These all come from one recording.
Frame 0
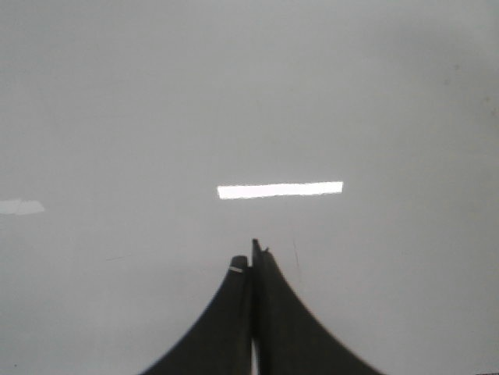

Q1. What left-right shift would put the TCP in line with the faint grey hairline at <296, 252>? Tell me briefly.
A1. 1.6 in right, roughly.

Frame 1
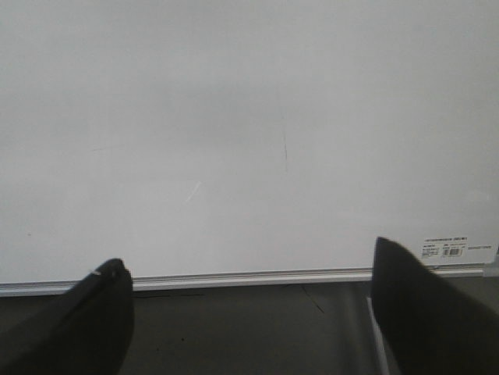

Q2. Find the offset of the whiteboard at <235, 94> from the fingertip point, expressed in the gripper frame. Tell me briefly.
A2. Estimate: 0.6 in left, 0.9 in up and 9.5 in forward.

